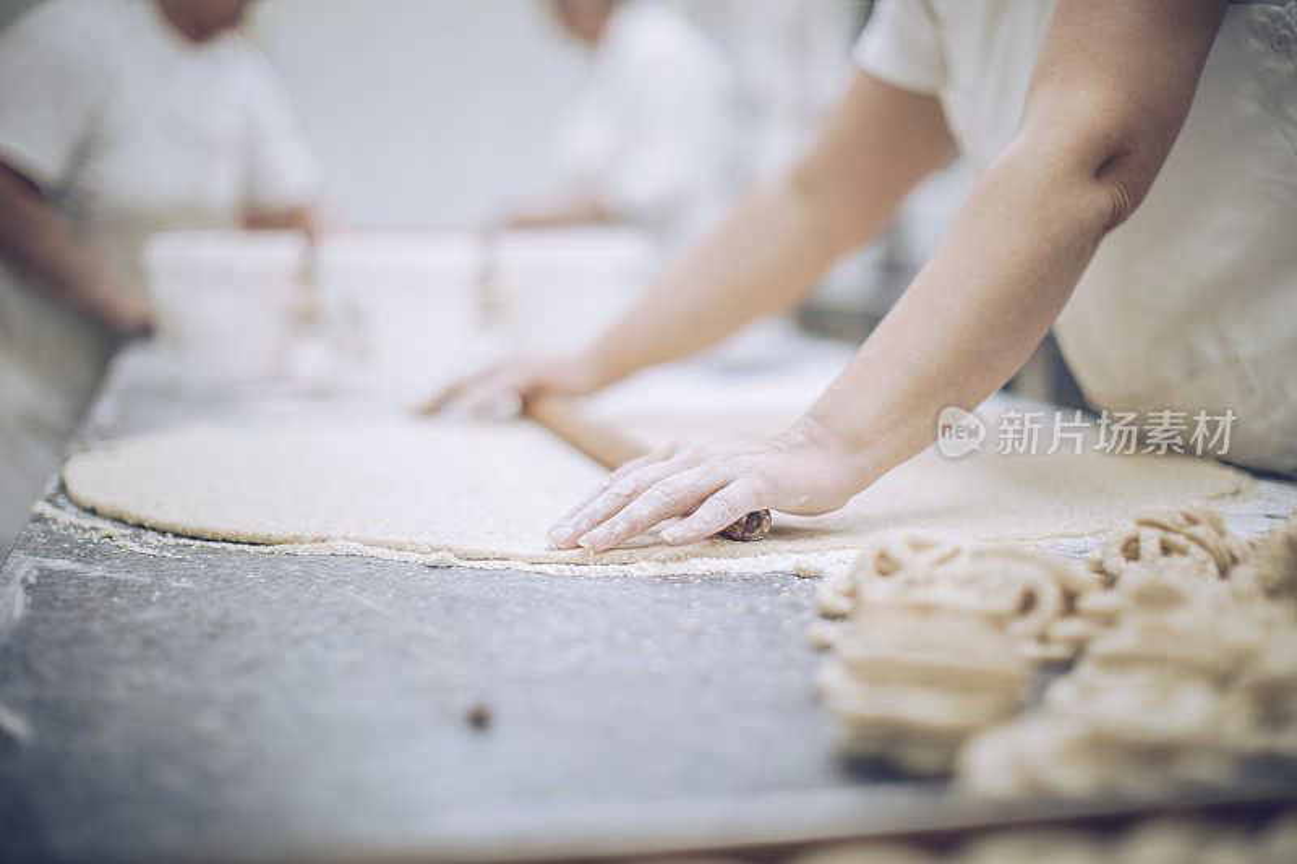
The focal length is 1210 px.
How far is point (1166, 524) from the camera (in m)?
0.75
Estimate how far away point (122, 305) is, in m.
1.49
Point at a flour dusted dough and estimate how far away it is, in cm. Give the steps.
Location: (550, 477)
Opposite edges: (64, 477), (1239, 485)
Apparent size = √((1239 − 64)² + (485 − 477)²) = 1175 px
Real size ≈ 90.8 cm
Distance from the camera = focal length × real size ÷ apparent size = 1210 × 90.8 ÷ 1175 = 93.5 cm
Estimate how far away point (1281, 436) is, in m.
0.93
